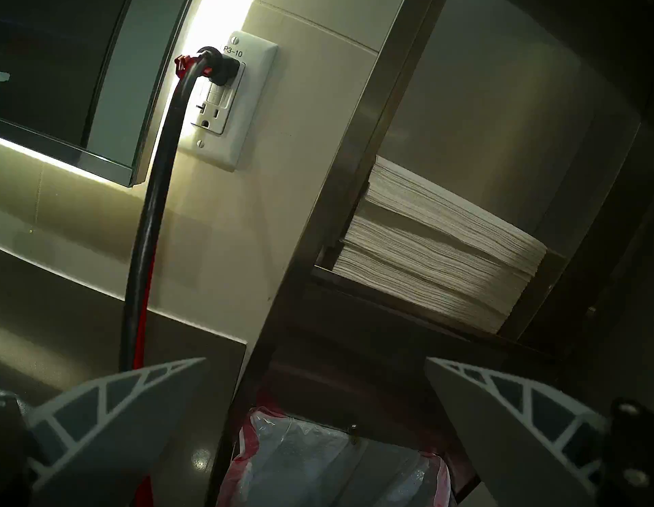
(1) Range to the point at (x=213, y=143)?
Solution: 0.302 m.
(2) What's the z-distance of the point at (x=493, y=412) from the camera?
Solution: That's 0.073 m.
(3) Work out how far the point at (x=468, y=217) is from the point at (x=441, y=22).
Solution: It comes to 0.219 m.
